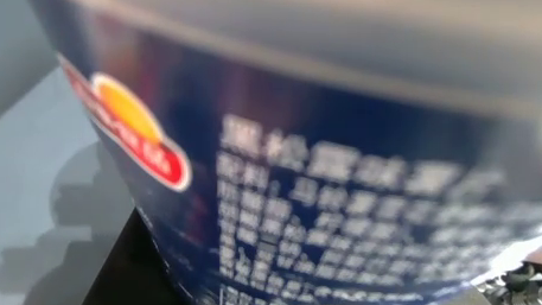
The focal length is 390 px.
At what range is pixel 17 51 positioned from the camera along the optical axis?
0.245m

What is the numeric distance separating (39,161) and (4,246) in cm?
5.1

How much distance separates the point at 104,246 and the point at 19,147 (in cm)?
8.0

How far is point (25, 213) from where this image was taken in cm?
20.3

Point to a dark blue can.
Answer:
(329, 185)

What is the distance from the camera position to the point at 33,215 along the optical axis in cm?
20.4

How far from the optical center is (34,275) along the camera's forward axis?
0.191 metres

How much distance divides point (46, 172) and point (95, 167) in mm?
27

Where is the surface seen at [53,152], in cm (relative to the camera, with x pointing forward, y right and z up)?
(22.1, -13.0, 0.0)

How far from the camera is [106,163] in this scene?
22.7cm

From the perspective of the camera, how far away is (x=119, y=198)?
0.219 meters

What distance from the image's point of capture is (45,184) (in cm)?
21.2

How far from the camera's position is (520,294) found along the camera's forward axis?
439mm

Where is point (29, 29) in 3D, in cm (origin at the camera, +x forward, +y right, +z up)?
(25.6, -16.8, 8.6)

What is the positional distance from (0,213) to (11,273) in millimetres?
35
